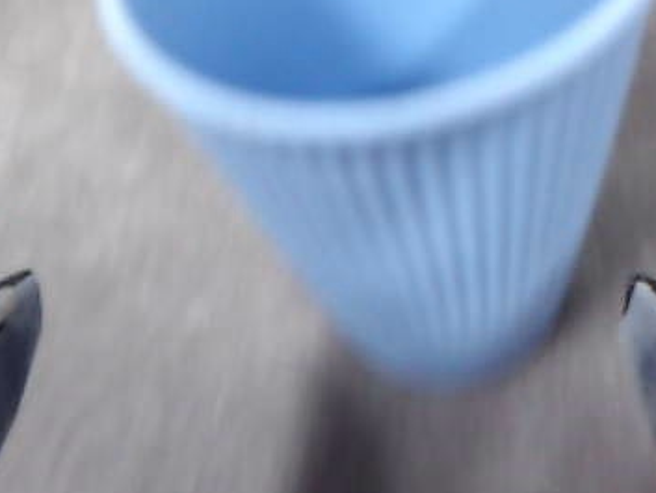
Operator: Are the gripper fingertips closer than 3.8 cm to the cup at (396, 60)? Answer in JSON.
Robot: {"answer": false}
